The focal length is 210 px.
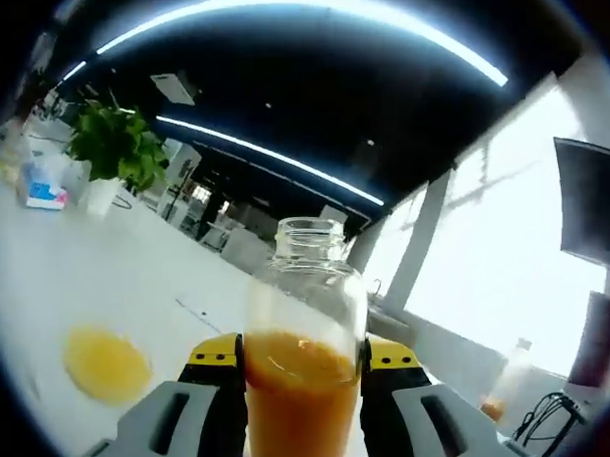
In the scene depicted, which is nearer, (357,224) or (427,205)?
(427,205)

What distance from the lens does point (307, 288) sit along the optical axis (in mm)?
92

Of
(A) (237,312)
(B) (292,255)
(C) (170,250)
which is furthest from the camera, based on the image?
(C) (170,250)

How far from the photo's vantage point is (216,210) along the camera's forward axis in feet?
14.693

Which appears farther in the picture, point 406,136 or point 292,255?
point 406,136

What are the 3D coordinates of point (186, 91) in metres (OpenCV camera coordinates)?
(-2.091, -2.417, 2.745)

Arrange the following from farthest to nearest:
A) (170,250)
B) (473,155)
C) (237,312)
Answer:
(473,155) → (170,250) → (237,312)

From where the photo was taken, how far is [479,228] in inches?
48.23

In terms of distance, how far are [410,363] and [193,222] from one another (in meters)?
4.901

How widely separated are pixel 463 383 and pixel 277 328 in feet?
4.081

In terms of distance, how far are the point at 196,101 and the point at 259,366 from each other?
4454 millimetres

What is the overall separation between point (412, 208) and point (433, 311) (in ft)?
6.950

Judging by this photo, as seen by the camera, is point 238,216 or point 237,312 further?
point 238,216

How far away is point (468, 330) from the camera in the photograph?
2.846 feet

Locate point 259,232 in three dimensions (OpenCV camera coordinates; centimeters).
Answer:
(-101.1, 8.8, 470.1)

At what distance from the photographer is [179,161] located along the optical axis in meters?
4.240

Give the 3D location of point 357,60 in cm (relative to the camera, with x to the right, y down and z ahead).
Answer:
(56.2, -186.8, 176.6)

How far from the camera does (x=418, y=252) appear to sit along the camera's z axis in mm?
2159

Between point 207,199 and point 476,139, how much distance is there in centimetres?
498.2

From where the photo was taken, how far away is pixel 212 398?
4.8cm

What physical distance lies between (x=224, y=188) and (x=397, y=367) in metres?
5.013

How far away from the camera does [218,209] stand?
14.764 ft

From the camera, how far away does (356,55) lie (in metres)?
1.698
